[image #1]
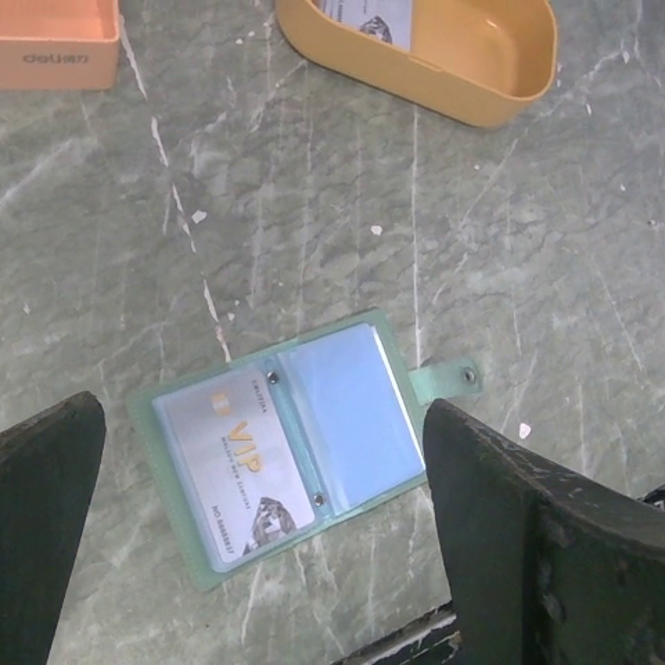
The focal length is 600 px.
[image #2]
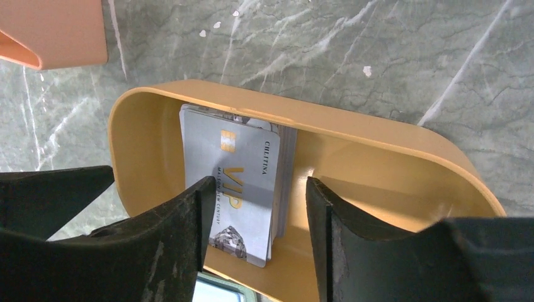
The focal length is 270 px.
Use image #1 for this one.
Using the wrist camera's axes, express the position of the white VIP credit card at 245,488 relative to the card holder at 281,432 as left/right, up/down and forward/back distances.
Left 0.018 m / down 0.026 m / back 0.013 m.
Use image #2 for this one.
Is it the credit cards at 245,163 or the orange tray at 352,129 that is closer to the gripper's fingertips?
The credit cards.
